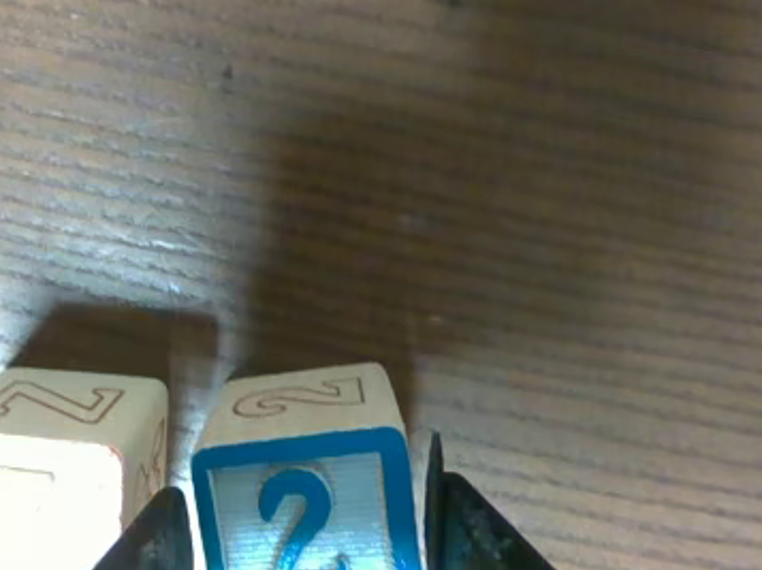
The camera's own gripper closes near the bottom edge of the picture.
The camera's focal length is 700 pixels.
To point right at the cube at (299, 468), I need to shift zero centimetres right and one centimetre up.
